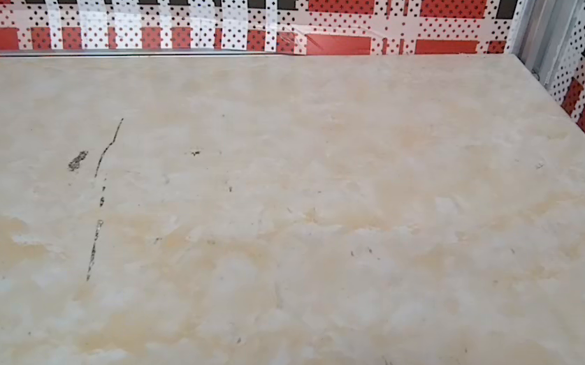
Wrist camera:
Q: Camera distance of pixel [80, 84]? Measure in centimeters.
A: Looks like 39.9 cm.
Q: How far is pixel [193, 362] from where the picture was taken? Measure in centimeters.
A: 22.0 cm, roughly.
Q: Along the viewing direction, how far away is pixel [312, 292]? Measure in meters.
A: Roughly 0.248 m from the viewpoint.
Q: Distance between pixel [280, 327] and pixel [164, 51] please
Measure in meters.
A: Roughly 0.350 m.
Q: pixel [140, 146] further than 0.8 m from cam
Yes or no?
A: no
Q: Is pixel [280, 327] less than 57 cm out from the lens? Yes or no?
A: yes
